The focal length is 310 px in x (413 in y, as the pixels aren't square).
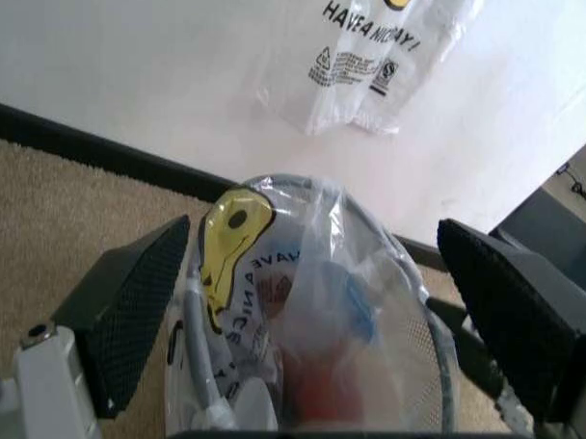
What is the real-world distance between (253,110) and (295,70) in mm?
124

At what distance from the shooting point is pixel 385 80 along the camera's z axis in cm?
48.6

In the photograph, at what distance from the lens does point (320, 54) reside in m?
0.371

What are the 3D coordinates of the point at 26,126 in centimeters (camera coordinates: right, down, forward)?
(-40.5, -10.6, 46.8)

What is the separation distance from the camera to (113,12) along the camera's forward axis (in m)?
0.392

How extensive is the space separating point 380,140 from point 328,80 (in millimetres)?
207

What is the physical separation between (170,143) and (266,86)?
0.200 meters

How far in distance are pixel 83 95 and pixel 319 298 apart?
40.7 cm

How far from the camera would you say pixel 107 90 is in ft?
1.477

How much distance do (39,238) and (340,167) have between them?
18.94 inches

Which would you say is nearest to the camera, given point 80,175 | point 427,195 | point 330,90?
point 330,90

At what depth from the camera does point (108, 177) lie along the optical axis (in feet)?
1.725

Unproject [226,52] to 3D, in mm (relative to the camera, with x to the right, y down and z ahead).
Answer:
(-92, -175, 437)

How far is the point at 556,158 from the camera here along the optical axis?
632 mm

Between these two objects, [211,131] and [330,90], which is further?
[211,131]

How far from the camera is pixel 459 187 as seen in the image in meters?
0.653

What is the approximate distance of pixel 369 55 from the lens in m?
0.413

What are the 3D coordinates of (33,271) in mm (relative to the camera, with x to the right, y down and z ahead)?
(-349, 53, 411)

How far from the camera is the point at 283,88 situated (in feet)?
1.324

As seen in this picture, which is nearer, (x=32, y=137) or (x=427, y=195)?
(x=32, y=137)

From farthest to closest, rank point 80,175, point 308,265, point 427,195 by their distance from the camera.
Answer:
point 427,195 > point 80,175 > point 308,265

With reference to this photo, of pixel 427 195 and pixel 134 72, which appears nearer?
pixel 134 72

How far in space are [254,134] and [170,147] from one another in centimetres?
14.3
